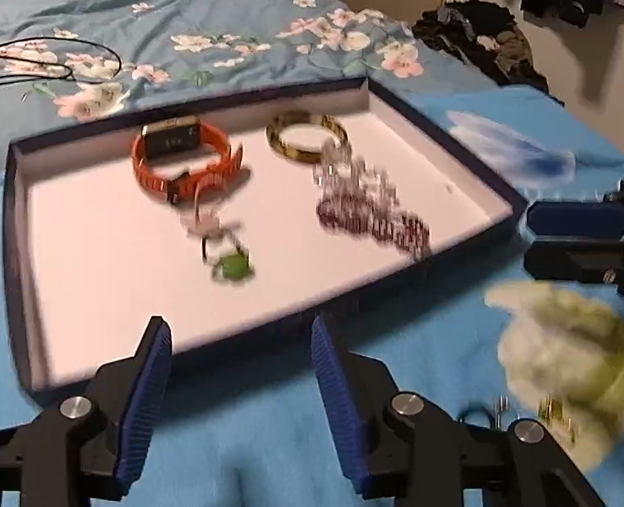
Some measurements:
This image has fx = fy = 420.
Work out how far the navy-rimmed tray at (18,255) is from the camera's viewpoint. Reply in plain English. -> The depth is 0.176m.
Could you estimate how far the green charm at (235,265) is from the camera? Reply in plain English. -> Its depth is about 0.214m.
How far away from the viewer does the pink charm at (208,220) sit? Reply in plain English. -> I'd estimate 0.229m.
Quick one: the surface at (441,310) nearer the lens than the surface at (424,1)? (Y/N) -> Y
